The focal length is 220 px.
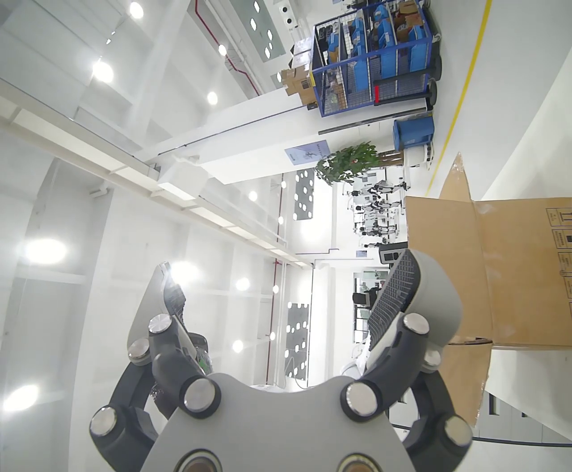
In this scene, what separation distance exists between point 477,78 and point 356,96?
1811mm

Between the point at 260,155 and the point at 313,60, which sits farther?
the point at 260,155

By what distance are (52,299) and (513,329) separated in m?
6.974

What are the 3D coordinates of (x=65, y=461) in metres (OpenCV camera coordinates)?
(-4.393, 4.535, 3.858)

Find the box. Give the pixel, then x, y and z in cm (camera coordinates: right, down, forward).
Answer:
(515, 268), at (35.8, 4.7, 31.5)

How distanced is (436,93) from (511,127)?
2109 mm

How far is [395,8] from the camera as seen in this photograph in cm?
294.6

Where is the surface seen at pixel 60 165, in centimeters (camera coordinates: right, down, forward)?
(-543.3, -178.7, 504.0)

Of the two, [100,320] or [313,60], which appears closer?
[313,60]

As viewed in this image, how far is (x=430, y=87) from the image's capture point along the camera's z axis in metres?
2.963

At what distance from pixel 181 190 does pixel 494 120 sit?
17.523ft

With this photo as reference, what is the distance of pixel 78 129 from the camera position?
409.2 centimetres

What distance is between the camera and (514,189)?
0.502 meters

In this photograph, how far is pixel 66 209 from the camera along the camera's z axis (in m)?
5.084

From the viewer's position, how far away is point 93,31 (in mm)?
5418

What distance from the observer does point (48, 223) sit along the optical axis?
4.752 m

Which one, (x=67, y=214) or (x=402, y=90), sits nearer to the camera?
(x=402, y=90)

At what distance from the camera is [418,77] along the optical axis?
9.410ft
